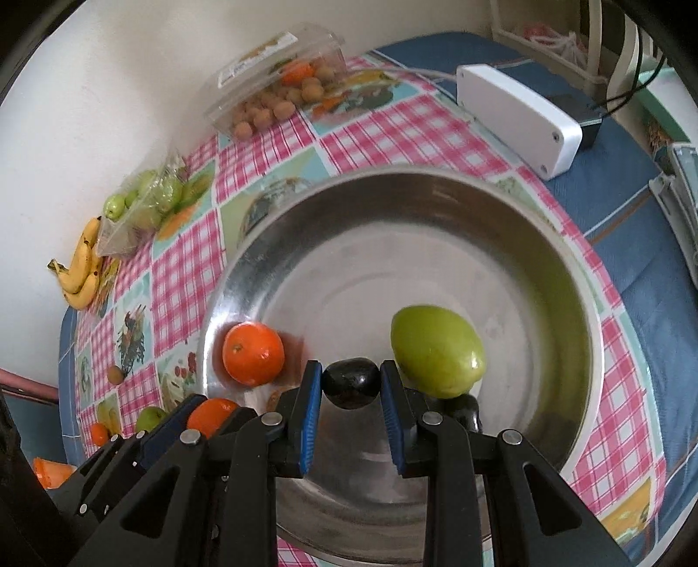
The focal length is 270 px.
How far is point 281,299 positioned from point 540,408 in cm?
17.5

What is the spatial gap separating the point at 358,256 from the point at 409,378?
0.085 metres

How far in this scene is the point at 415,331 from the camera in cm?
11.8

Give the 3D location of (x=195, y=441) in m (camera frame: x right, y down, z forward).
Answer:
(-0.045, 0.042, 0.062)

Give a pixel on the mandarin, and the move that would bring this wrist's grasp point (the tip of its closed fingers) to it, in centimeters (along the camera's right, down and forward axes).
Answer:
[253,353], offset (-5.5, -0.6, 1.5)

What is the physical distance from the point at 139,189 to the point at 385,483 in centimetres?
47.0

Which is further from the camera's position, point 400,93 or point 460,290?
point 400,93

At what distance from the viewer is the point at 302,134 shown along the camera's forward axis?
0.231 m

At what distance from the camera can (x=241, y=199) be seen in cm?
23.3

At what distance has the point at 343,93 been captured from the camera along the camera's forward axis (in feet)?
0.801

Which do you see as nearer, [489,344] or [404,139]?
[489,344]

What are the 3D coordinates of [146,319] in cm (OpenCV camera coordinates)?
(-23.1, 2.3, 24.4)

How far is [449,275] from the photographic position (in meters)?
0.149

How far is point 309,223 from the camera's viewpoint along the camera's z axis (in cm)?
17.2

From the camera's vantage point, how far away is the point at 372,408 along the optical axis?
0.144 m

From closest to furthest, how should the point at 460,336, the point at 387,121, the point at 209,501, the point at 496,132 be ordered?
the point at 209,501 → the point at 460,336 → the point at 496,132 → the point at 387,121

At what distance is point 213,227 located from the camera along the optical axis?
0.777ft

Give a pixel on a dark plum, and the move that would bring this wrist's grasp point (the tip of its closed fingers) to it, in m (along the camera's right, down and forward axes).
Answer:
[351,383], offset (0.001, -0.001, -0.018)

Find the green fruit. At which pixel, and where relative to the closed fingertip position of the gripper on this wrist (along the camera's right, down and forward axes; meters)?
(436, 351), offset (0.037, -0.014, -0.019)

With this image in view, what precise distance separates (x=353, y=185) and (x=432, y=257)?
6.6 centimetres
